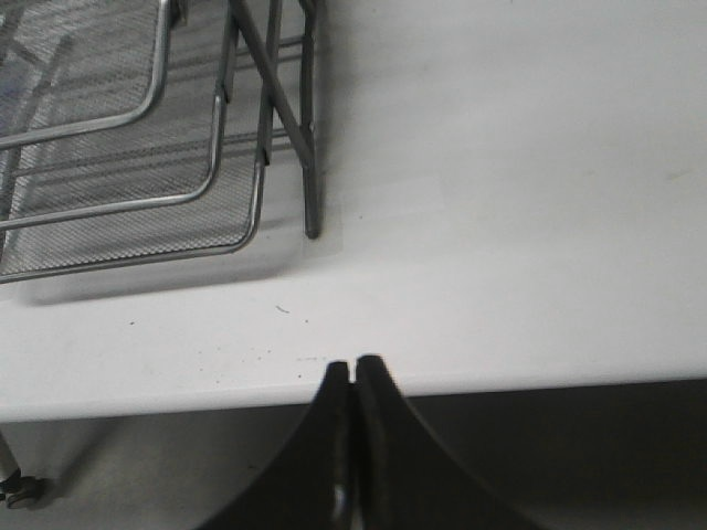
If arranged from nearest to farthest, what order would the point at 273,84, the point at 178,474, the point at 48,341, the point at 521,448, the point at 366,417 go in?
the point at 366,417 < the point at 273,84 < the point at 48,341 < the point at 521,448 < the point at 178,474

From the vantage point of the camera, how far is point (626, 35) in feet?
1.33

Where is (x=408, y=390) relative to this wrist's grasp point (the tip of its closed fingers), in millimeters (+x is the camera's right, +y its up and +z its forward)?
(33, -54, 221)

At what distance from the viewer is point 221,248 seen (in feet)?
1.18

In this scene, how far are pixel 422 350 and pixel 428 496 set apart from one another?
0.924 ft

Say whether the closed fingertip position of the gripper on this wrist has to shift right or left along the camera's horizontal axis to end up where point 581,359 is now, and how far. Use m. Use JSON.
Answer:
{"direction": "right", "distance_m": 0.131}

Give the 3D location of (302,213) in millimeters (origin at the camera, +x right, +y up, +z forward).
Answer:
(-36, 29, 412)

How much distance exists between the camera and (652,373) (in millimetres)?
307

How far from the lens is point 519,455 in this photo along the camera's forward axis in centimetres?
93.8

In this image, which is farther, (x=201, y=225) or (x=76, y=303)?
(x=76, y=303)

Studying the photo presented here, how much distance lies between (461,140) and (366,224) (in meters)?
0.10

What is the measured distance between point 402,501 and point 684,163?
1.197 feet

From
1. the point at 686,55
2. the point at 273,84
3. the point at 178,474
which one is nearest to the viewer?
the point at 273,84

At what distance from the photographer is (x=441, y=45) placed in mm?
450

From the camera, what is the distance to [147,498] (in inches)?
43.38

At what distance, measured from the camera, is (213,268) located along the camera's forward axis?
0.41 metres

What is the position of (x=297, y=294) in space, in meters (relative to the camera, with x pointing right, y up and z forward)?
(-0.037, -0.030, 0.382)

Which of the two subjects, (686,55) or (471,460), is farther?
(471,460)

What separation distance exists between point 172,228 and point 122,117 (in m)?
0.15

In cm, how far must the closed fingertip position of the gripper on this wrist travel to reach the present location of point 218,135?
22.2

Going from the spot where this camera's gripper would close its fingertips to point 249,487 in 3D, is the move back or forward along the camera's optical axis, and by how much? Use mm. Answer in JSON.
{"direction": "back", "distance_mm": 47}

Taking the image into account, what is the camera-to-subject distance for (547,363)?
0.32 m

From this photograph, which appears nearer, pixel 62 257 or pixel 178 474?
pixel 62 257

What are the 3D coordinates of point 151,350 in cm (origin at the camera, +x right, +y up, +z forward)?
(-14.2, -7.1, 39.3)

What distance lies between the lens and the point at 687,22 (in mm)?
399

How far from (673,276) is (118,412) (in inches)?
14.60

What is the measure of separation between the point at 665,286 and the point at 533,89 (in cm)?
17.1
